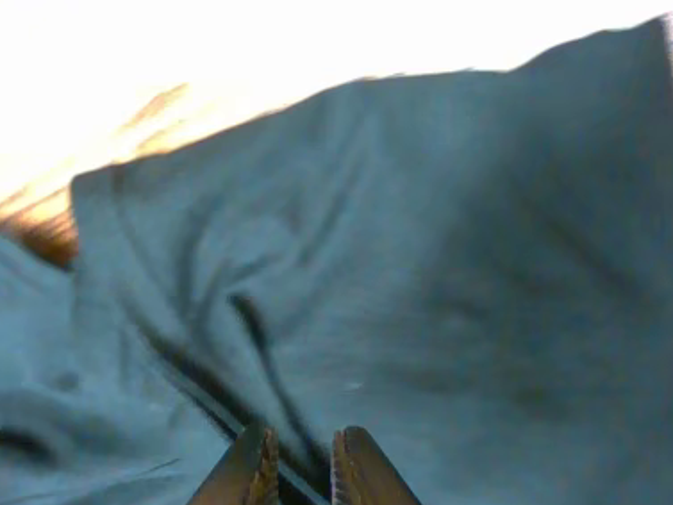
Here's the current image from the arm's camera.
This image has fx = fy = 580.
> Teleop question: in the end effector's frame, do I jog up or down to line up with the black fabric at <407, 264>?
Down.
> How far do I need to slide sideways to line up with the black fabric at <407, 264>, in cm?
Right by 3.9 centimeters.
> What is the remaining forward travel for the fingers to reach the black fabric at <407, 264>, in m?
0.124 meters.
